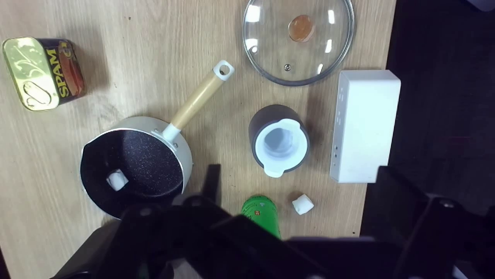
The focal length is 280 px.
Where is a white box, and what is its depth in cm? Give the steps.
Position in the image: (370, 86)
Endpoints: (358, 182), (371, 70)
Apparent size = √((371 − 358)² + (182 − 70)²) = 113 px
True size ≈ 18.2 cm
Depth = focal length × true size / apparent size = 280 × 18.2 / 113 = 45.1 cm
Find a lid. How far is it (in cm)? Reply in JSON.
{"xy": [298, 32], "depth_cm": 40.0}
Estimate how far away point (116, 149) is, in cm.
51.8
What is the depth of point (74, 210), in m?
0.56
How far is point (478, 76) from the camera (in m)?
1.27
